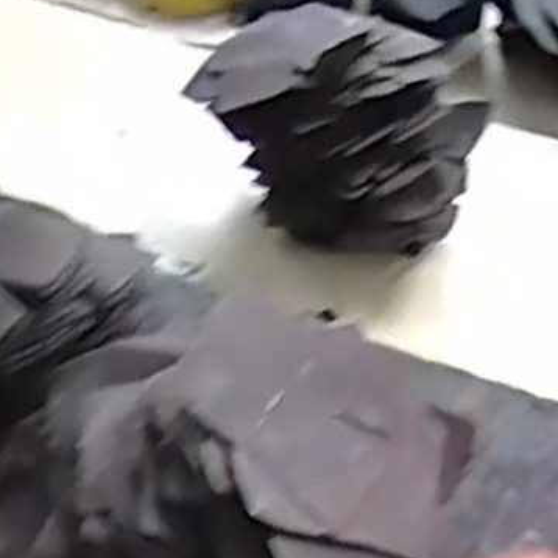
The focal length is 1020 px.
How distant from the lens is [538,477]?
39.9 centimetres

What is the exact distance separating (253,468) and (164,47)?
37.4cm

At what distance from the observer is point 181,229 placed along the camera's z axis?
0.522 metres

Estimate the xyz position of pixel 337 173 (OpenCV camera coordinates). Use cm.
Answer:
(2.7, -4.9, 47.1)

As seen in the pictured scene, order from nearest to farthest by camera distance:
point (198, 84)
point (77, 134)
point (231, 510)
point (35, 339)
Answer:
point (231, 510) → point (35, 339) → point (198, 84) → point (77, 134)

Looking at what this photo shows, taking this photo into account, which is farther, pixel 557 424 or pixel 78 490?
pixel 557 424

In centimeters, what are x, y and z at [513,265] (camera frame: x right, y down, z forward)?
(12.7, -0.7, 54.5)

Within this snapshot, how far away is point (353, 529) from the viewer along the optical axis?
0.330 metres

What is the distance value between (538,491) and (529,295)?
6.24 inches

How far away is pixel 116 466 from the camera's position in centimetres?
34.5

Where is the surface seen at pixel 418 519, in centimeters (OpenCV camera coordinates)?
(4.8, 8.2, 35.0)

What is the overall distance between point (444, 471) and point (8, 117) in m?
0.343

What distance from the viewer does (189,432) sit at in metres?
0.331

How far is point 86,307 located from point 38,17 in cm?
31.4

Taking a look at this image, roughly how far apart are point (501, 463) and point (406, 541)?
7.8 centimetres

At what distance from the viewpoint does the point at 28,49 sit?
62.5 cm

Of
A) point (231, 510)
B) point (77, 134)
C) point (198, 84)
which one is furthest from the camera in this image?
point (77, 134)

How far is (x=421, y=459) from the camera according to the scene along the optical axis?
0.364 meters

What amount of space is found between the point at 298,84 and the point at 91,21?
23.2 cm

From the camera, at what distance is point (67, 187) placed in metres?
0.542

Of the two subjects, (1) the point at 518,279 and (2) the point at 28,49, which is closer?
(1) the point at 518,279

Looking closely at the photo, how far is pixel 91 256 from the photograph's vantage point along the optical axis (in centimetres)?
41.8
